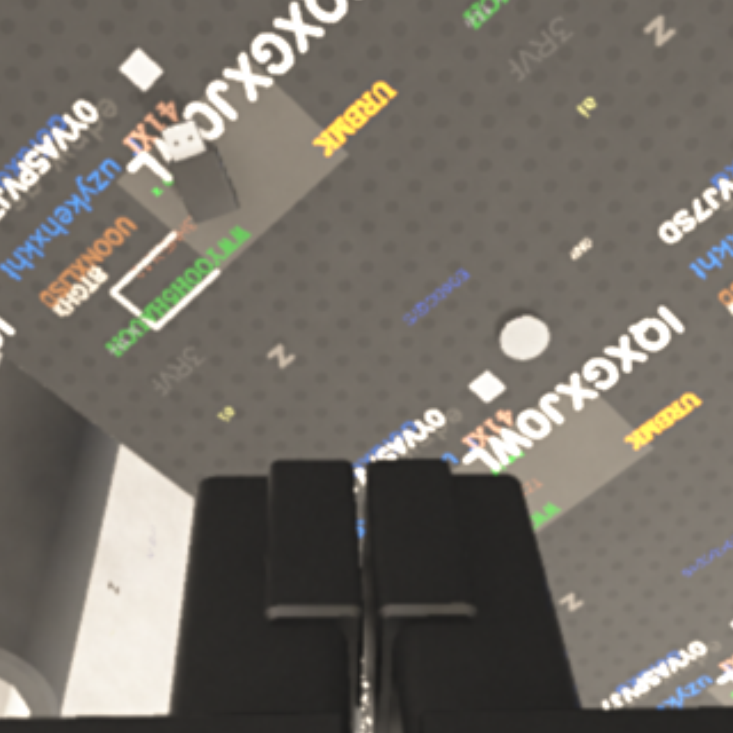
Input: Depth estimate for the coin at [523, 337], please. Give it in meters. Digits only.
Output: 0.444
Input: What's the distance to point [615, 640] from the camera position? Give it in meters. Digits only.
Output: 0.538
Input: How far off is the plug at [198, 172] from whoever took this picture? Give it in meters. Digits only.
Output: 0.392
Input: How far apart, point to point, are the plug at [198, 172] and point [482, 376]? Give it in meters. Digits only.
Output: 0.144
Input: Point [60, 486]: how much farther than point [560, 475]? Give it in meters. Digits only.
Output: 0.111
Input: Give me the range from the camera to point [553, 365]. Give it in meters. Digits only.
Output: 0.454
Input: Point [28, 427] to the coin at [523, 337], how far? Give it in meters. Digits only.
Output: 0.311
